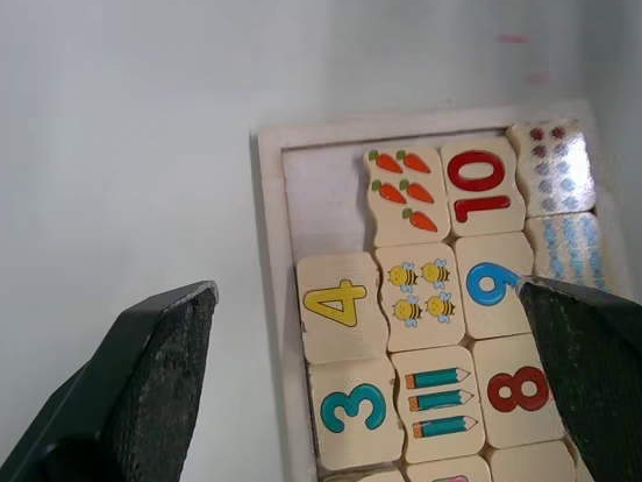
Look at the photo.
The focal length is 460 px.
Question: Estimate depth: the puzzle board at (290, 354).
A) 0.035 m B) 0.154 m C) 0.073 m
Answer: B)

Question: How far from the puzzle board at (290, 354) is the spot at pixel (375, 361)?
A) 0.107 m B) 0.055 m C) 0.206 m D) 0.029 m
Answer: D)

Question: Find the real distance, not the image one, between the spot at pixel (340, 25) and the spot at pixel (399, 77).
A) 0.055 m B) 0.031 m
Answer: B)

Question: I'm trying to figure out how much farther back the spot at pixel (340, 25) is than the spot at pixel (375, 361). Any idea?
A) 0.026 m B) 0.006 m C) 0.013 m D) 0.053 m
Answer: A)

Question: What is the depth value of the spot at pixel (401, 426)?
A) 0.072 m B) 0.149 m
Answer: B)

